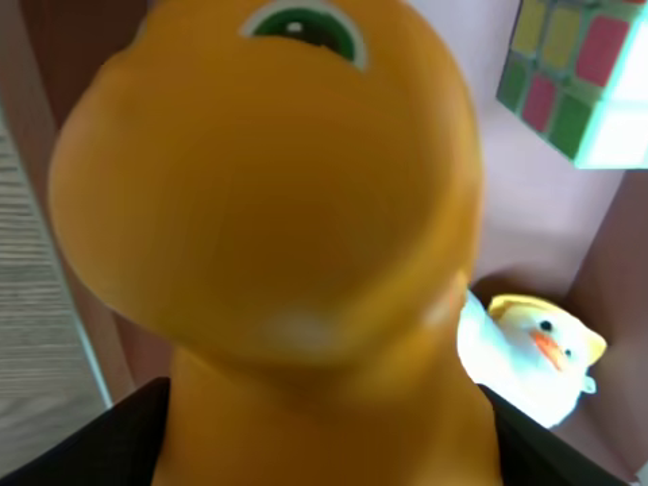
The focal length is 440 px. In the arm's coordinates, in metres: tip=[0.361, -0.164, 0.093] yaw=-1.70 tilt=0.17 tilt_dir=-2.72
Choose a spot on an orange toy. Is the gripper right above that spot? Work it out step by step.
Orange toy: pixel (267, 176)
Spot straight below the gripper: (299, 185)
Error right in the image ≈ -0.008 m
Error up in the image ≈ 0.054 m
Image right, in the arm's axes = (cos(yaw), sin(yaw)) = (cos(-1.70), sin(-1.70)) = (-0.129, -0.992)
Image up, in the arm's axes = (-sin(yaw), cos(yaw)) = (0.992, -0.129)
Move = error right × image right + error up × image up = -0.008 × (-0.129, -0.992) + 0.054 × (0.992, -0.129) = (0.055, 0.001) m
Goal = tip + move = (0.361, -0.164) + (0.055, 0.001) = (0.416, -0.163) m
Length of the move = √(0.055² + 0.001²) = 0.055 m
Lined up (within 0.02 m)? 0.055 ≥ 0.02, so no
